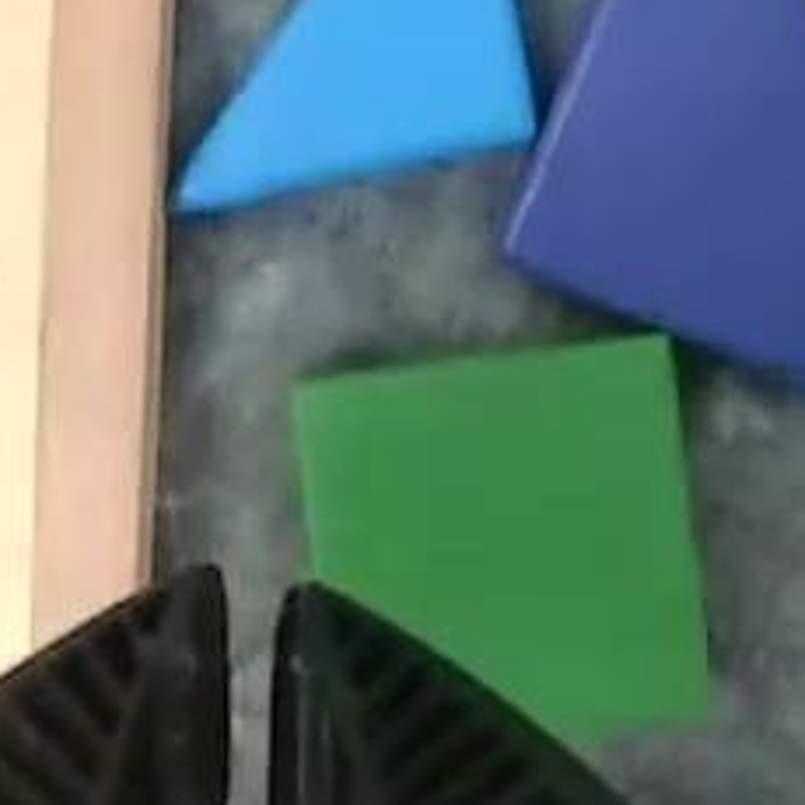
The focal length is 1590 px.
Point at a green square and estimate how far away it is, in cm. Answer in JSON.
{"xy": [509, 516], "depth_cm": 14.2}
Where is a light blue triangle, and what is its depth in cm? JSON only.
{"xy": [386, 26], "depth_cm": 14.0}
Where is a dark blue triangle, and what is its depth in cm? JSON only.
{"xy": [726, 138], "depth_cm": 14.0}
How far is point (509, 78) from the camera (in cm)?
14.0
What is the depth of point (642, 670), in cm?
14.3
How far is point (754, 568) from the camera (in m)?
0.150
